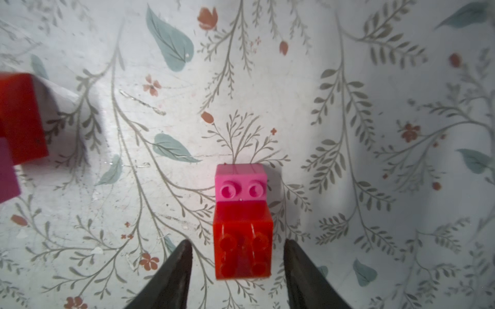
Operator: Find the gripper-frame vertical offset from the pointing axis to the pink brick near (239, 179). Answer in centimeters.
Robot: up: 3
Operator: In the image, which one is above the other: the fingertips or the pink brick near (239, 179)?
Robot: the pink brick near (239, 179)
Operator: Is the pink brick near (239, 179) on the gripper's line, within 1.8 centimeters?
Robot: nope
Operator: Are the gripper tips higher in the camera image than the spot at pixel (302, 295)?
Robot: yep
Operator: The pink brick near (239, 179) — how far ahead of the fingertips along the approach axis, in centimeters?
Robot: 2
